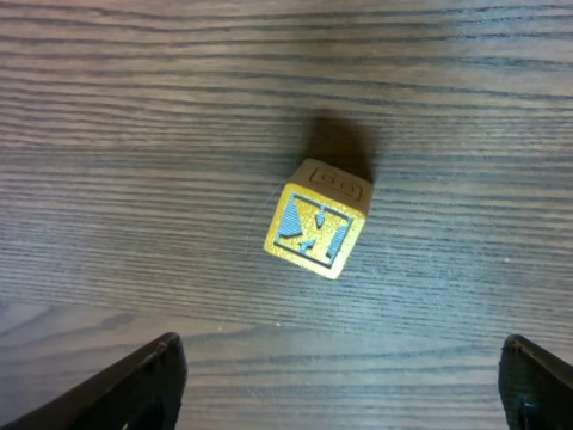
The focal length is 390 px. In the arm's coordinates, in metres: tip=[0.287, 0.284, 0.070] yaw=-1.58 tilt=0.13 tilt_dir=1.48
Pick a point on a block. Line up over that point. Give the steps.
Block: at (324, 204)
Where the gripper would land: (364, 223)
Gap right in the image ≈ -0.012 m
Gap up in the image ≈ 0.021 m
Image right, in the arm's axes = (cos(yaw), sin(yaw)) = (cos(-1.58), sin(-1.58)) = (-0.009, -1.000)
Image up, in the arm's axes = (-sin(yaw), cos(yaw)) = (1.000, -0.009)
Move = gap right × image right + gap up × image up = -0.012 × (-0.009, -1.000) + 0.021 × (1.000, -0.009) = (0.021, 0.012) m
Goal = tip + move = (0.287, 0.284) + (0.021, 0.012) = (0.308, 0.296) m
Length of the move = √(0.021² + 0.012²) = 0.024 m
Already lined up (within 0.02 m)? 0.024 ≥ 0.02, so no
